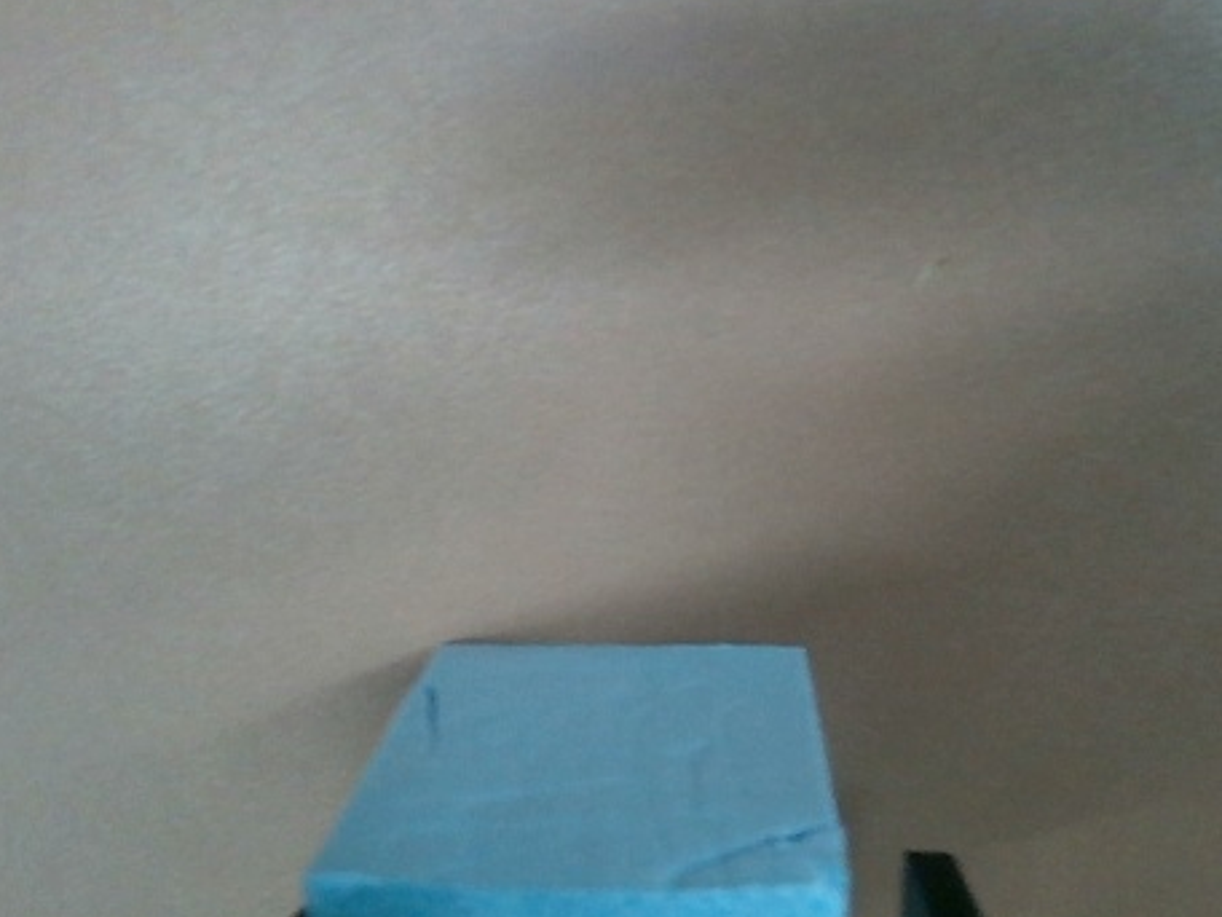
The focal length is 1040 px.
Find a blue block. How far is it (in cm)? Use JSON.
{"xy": [577, 891], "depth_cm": 10.8}
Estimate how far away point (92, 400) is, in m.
0.152
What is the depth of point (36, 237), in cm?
14.5
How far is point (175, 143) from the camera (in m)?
0.141
